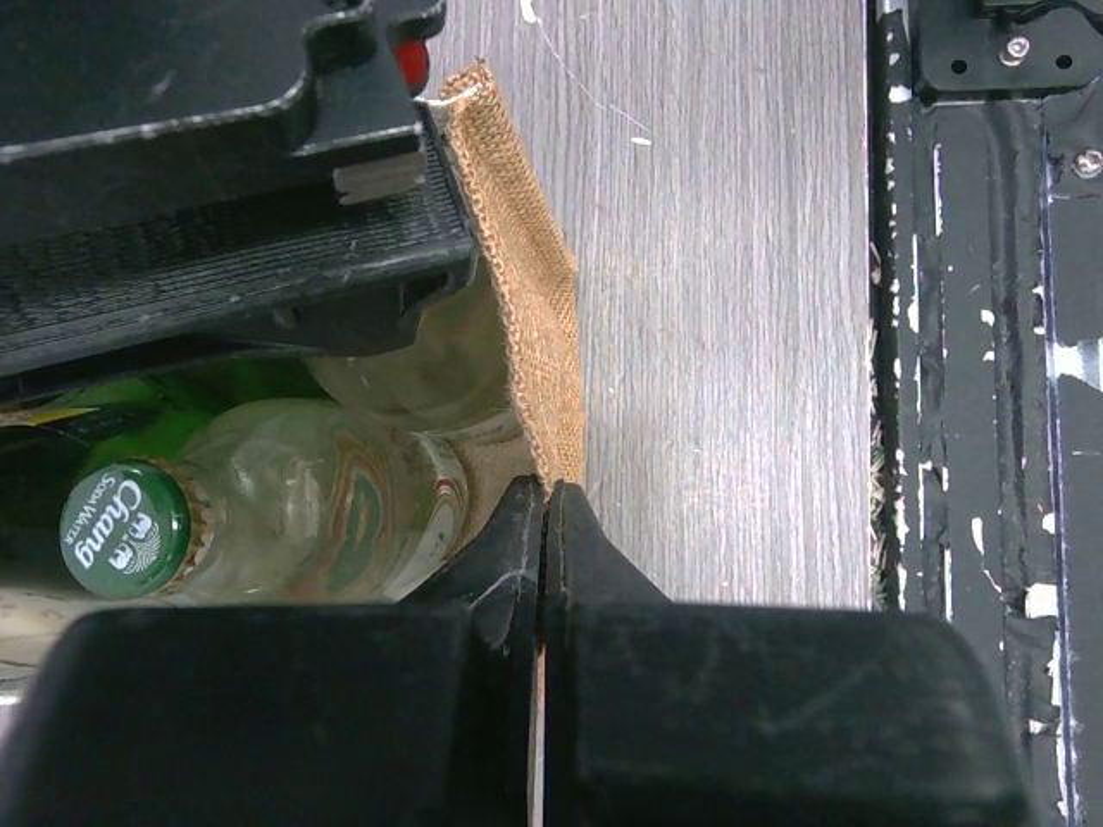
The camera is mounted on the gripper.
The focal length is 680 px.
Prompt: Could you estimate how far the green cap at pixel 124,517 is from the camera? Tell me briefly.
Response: From the viewpoint of this photo, the green cap at pixel 124,517 is 5 in away.

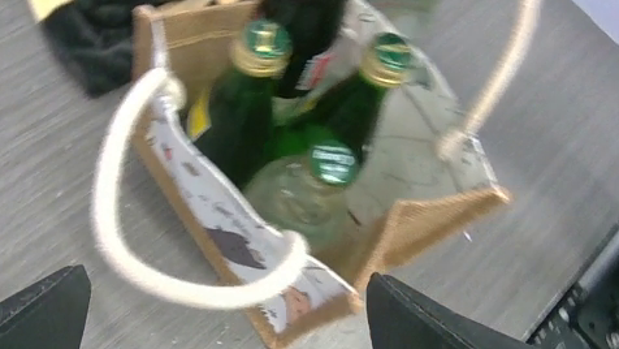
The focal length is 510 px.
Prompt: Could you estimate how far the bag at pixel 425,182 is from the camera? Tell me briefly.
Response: From the viewpoint of this photo, the bag at pixel 425,182 is 14 in away.

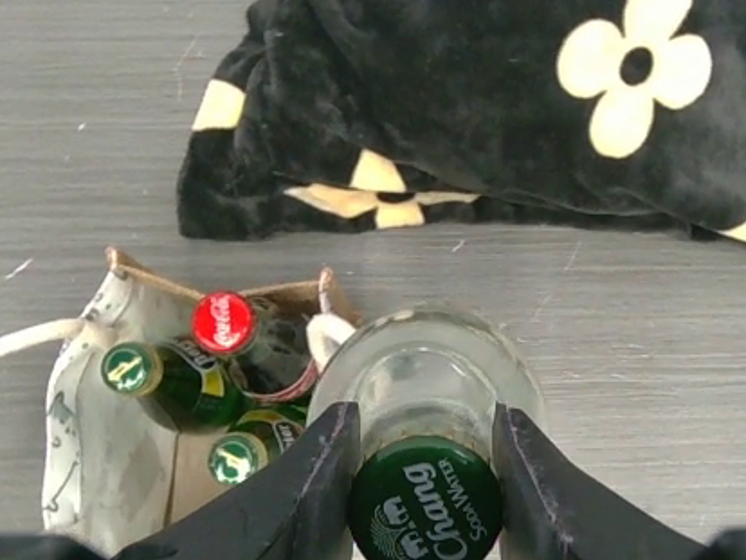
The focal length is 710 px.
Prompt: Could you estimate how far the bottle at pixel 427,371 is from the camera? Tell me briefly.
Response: From the viewpoint of this photo, the bottle at pixel 427,371 is 6 in away.

